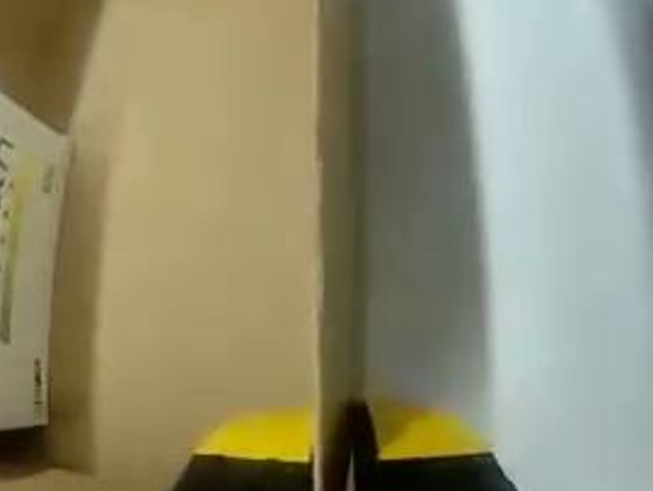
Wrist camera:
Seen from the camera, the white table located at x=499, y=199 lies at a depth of 16 cm.
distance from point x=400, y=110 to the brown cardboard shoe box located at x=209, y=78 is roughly 7 cm
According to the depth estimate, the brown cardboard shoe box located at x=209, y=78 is 18 cm from the camera.
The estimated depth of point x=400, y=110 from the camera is 17 cm.
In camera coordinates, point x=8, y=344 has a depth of 15 cm.
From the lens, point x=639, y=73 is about 16 cm away.
